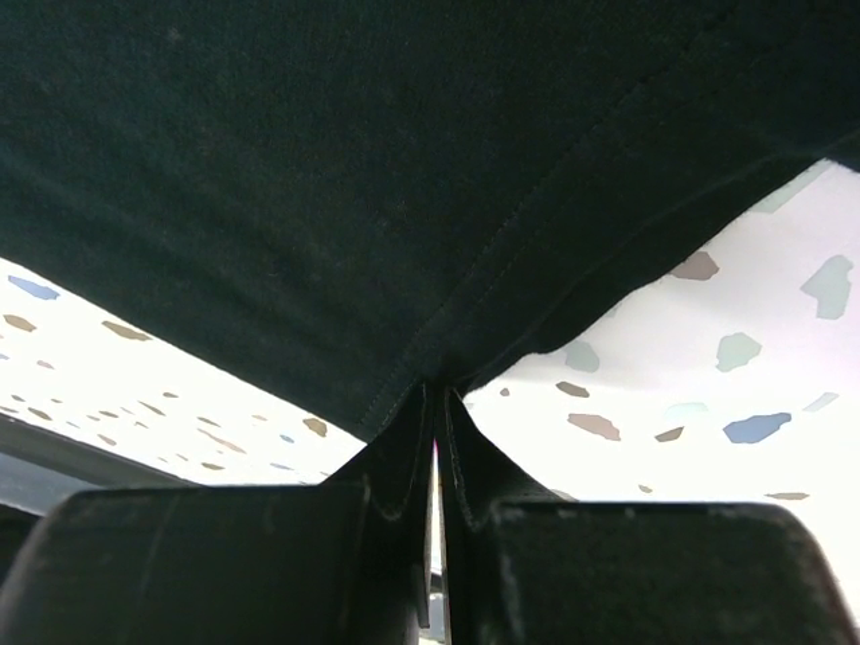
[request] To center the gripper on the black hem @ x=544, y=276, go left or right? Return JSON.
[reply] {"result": "right"}
